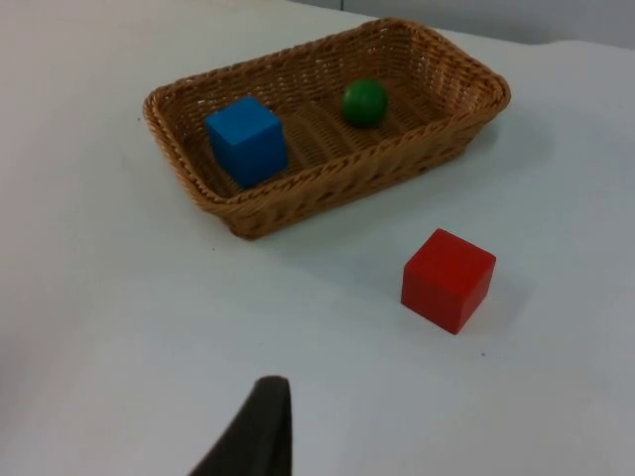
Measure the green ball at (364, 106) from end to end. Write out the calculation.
Actual span ≈ 4.3 cm
Edge pixels: (364, 79), (364, 126)
Span in pixels = 126 - 79 = 47 px
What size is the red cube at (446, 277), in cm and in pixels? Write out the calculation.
Actual span ≈ 6.6 cm
Edge pixels: (423, 317), (468, 242)
Span in pixels = √((468 - 423)² + (317 - 242)²) = 87 px
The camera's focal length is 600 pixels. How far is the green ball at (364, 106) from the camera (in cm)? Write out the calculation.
Distance = focal length × actual span / span in pixels = 600 × 4.3 / 47 = 54.9 cm
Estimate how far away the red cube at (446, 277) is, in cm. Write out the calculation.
Distance = focal length × actual span / span in pixels = 600 × 6.6 / 87 = 45.5 cm
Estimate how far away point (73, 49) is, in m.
0.739
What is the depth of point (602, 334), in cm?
44.9
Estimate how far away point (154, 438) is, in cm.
41.2
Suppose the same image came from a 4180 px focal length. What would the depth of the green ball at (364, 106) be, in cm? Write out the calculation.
Distance = focal length × actual span / span in pixels = 4180 × 4.3 / 47 = 382.4 cm
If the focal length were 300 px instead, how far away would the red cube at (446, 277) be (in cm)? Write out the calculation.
Distance = focal length × actual span / span in pixels = 300 × 6.6 / 87 = 22.8 cm
